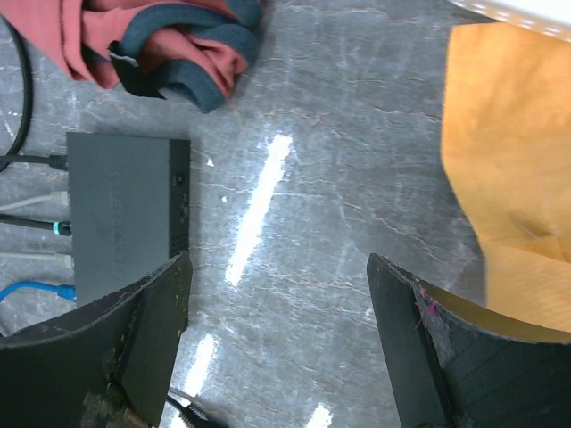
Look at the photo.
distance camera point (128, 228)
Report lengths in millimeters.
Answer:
Around 269 millimeters.
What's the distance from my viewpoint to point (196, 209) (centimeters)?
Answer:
The camera is 27.4 centimeters from point (196, 209).
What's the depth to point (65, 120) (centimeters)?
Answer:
Its depth is about 30.5 centimeters.
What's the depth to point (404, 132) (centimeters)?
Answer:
Depth: 21.4 centimeters.
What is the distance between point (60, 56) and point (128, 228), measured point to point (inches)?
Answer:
5.6 inches
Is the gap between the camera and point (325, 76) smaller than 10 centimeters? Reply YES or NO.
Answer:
NO.
